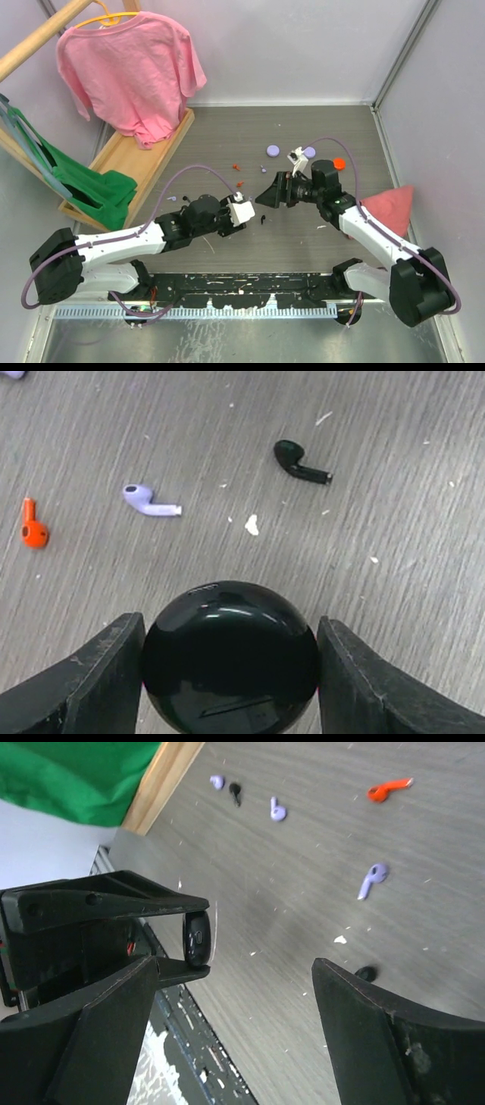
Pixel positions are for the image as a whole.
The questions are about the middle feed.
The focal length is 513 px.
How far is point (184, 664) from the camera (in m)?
0.131
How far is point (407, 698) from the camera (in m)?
0.087
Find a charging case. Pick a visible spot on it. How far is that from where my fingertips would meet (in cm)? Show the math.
Where the fingertips would meet: at (226, 627), depth ≈ 14.9 cm
Charging case: at (229, 663), depth ≈ 13.1 cm
Ahead = object depth - fingertip depth = 13.1 - 14.9 = -1.8 cm
Right of the fingertips ≈ 0.1 cm
Down from the fingertips ≈ 0.7 cm
Distance = √(ahead² + right² + down²) = √((-1.8)² + 0.1² + 0.7²) = 1.9 cm
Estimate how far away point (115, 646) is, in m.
0.117
